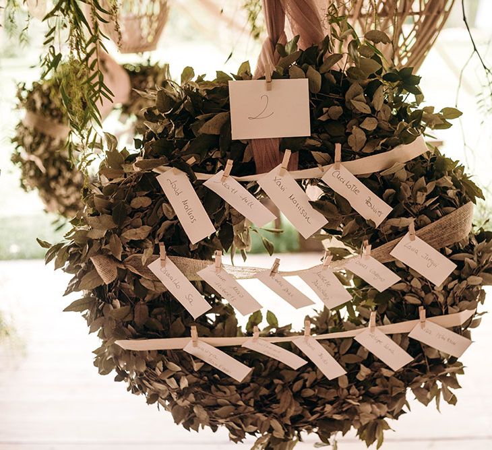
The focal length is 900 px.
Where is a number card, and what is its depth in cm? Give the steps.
Pixel: (269, 108)
Endpoints: (230, 110), (309, 108)
Apparent size = √((309 − 230)² + (110 − 108)²) = 79 px
Real size ≈ 15.3 cm
Distance = focal length × real size / apparent size = 900 × 15.3 / 79 = 174.3 cm
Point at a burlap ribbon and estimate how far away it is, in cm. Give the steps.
Pixel: (191, 266)
Endpoints: (99, 274), (468, 231)
Apparent size = √((468 − 99)² + (274 − 231)²) = 371 px
Real size ≈ 75.0 cm
Distance = focal length × real size / apparent size = 900 × 75.0 / 371 = 181.9 cm
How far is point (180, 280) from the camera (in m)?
1.823
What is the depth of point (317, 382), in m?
1.917
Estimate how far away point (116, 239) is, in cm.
180.1
